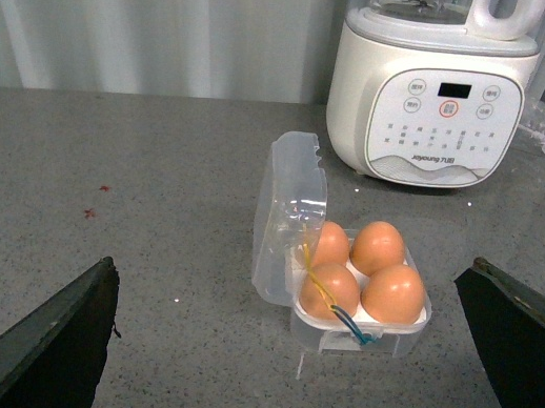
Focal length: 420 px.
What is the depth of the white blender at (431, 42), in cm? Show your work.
Actual size ≈ 19.5 cm
Endpoints: (346, 22), (534, 66)
Apparent size = √((534 - 346)² + (66 - 22)²) = 193 px
Depth = focal length · actual size / apparent size = 420 · 19.5 / 193 = 42.4 cm
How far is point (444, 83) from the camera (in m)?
0.41
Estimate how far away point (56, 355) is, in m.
0.07
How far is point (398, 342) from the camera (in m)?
0.29
